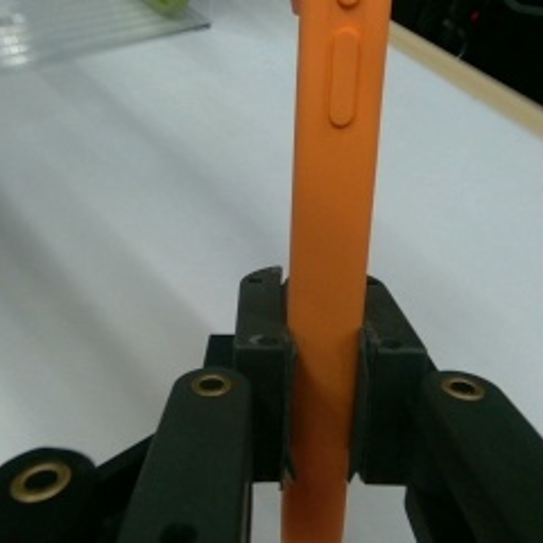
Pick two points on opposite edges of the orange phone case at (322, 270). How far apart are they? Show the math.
Physical span ≈ 1.1 cm
Endpoints: (290, 270), (365, 272)
Span in pixels = √((365 − 290)² + (272 − 270)²) = 75 px
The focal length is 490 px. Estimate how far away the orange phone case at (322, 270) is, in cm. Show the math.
Depth = focal length × physical span / span in pixels = 490 × 1.1 / 75 = 7.2 cm
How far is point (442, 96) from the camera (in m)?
0.338
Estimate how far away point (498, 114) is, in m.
0.335
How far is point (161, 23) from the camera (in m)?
0.330
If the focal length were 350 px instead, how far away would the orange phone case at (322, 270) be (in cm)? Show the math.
Depth = focal length × physical span / span in pixels = 350 × 1.1 / 75 = 5.1 cm
